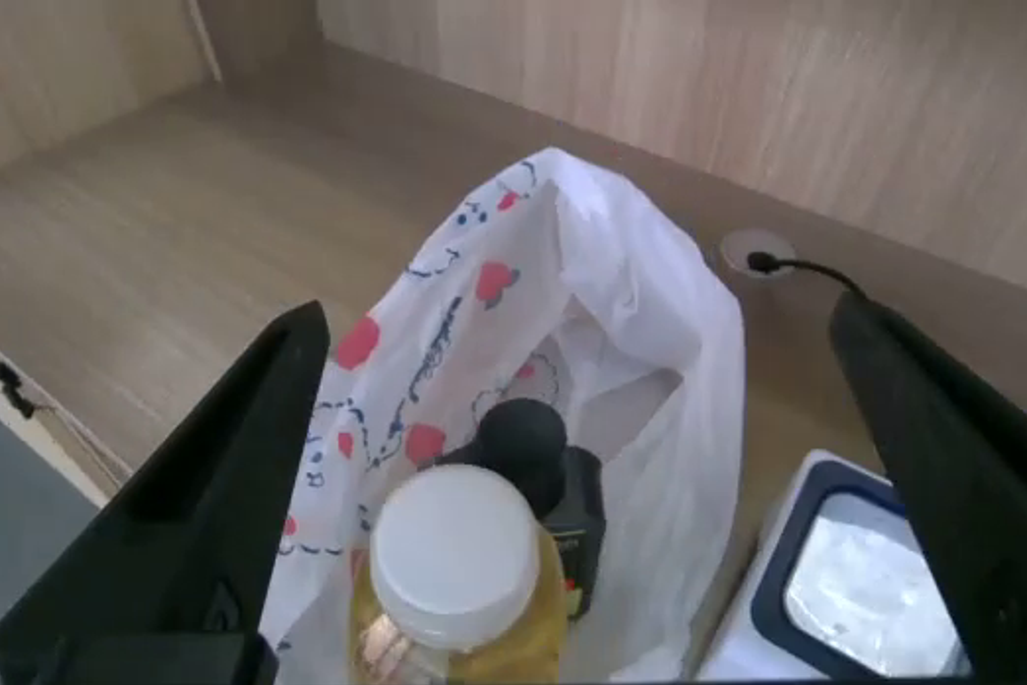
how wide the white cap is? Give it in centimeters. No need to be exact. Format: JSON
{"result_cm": 4}
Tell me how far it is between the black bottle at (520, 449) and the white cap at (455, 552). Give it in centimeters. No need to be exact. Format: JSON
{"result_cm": 8}
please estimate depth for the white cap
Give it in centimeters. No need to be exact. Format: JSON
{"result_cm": 14}
